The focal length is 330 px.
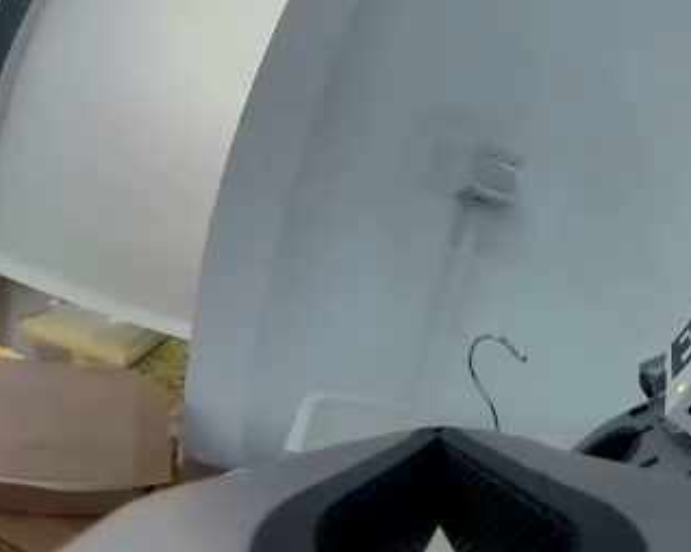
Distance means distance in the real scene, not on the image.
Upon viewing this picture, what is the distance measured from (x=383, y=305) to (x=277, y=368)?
0.185 m

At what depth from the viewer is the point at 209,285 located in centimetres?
46.3

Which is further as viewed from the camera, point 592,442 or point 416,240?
point 416,240

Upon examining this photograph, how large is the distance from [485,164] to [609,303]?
1.287 feet

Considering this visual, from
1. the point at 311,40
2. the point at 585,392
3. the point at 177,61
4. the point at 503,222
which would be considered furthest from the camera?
the point at 177,61

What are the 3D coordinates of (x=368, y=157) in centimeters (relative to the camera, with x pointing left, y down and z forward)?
(-2.8, -17.0, 45.8)

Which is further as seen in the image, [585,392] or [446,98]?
[585,392]

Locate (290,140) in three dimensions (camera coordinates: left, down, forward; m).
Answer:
(0.080, -0.183, 0.439)

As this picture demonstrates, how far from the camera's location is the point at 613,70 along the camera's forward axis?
43.4 cm

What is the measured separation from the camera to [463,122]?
452 millimetres

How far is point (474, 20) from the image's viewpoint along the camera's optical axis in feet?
1.388

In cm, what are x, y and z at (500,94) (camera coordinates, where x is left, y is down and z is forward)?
(-23.5, -29.8, 44.4)

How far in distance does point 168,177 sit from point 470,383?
80.9 centimetres

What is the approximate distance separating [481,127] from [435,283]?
26.0 centimetres

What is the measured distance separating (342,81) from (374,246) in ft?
0.803

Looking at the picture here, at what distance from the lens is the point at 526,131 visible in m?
0.455

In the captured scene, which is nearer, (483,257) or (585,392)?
(483,257)

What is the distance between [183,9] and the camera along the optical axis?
70.8 centimetres

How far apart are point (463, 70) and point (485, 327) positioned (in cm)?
42.2

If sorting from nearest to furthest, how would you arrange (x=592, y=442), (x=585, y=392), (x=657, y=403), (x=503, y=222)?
(x=657, y=403), (x=592, y=442), (x=503, y=222), (x=585, y=392)

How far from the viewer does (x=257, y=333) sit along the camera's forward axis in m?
0.482

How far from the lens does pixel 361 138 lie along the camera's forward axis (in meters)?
0.453

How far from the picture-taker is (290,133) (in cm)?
43.8
